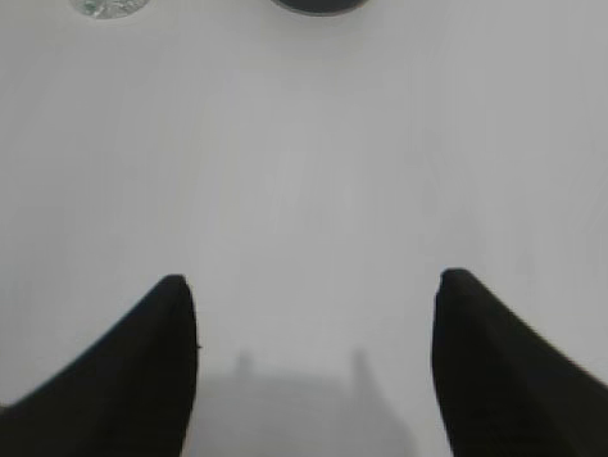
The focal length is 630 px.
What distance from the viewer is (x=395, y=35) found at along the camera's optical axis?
0.418 meters

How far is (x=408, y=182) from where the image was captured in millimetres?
351

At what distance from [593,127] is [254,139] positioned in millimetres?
204

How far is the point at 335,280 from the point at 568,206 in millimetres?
138

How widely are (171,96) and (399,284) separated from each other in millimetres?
183

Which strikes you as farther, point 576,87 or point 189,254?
point 576,87

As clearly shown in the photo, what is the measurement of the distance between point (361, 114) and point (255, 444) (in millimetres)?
198

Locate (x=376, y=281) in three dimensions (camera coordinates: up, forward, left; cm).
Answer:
(-2.7, 31.8, -3.7)

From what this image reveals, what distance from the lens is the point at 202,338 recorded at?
303 mm

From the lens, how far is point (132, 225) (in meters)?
0.336

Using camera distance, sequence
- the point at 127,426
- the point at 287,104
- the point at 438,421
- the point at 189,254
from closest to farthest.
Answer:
1. the point at 127,426
2. the point at 438,421
3. the point at 189,254
4. the point at 287,104

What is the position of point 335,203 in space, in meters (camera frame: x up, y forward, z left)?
(0.014, 0.343, -0.017)

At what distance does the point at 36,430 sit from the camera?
74mm

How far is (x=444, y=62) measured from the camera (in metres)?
0.404

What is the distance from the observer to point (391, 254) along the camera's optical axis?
0.326 m

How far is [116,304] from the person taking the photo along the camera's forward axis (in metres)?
0.312

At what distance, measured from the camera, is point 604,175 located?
35.4 cm

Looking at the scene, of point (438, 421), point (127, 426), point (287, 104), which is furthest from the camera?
point (287, 104)

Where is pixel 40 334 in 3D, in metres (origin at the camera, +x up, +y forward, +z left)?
(-0.049, 0.305, 0.123)

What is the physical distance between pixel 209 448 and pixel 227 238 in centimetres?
10.4

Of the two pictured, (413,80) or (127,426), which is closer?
(127,426)

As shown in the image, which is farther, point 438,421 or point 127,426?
point 438,421

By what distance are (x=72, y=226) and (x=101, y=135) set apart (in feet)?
0.207
